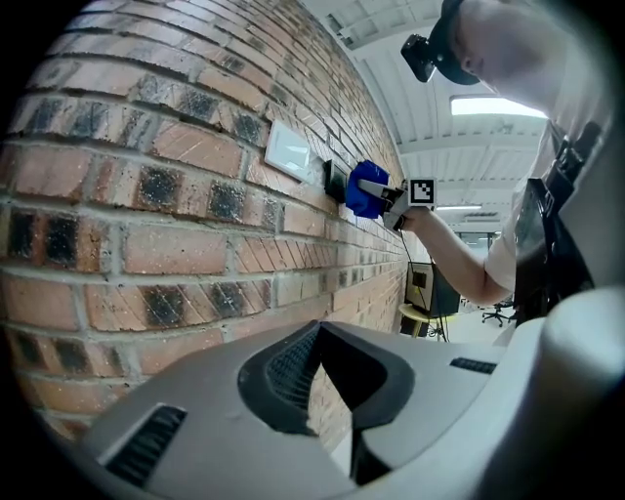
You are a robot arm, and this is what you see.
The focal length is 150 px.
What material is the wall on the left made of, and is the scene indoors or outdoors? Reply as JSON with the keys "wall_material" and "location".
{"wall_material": "brick", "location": "indoors"}
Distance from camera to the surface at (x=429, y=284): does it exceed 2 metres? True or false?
False.
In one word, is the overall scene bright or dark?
Bright
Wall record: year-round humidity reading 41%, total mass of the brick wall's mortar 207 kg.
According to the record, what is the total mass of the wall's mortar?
207 kg
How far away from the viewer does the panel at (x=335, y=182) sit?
Roughly 0.338 metres from the viewpoint.
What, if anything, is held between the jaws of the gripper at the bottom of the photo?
Nothing
